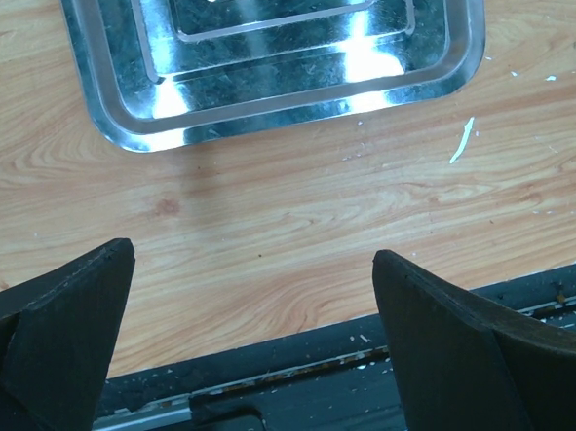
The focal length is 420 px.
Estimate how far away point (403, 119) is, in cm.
28.5
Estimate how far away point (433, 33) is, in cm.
27.3
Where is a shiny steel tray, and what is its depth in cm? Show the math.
Position in the image: (227, 49)
Edges: (75, 57), (480, 57)
Apparent span = 480 − 75 = 405 px
Physical span ≈ 25.9 cm
Depth = focal length × physical span ÷ apparent span = 420 × 25.9 ÷ 405 = 26.9 cm
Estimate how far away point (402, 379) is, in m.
0.117
